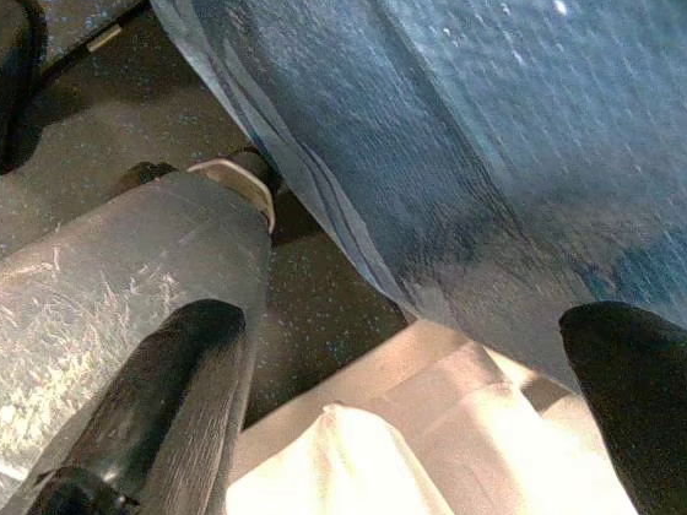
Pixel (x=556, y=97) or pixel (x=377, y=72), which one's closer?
The closer one is pixel (x=556, y=97).
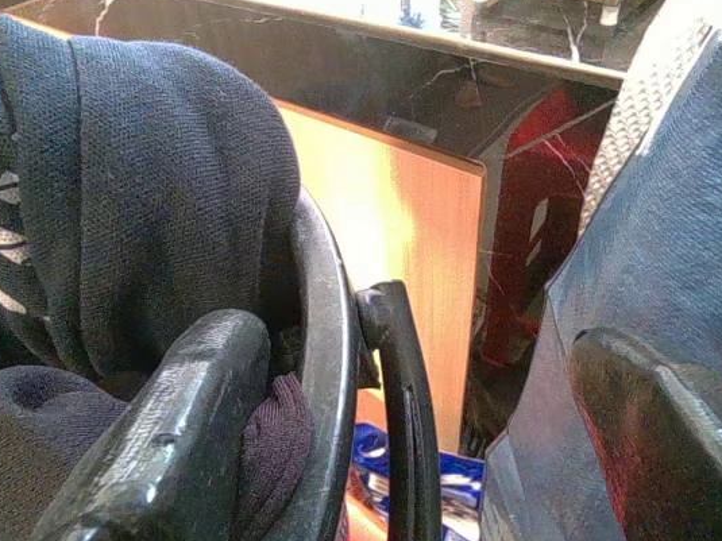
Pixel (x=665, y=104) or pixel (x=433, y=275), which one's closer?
The closer one is pixel (x=665, y=104).
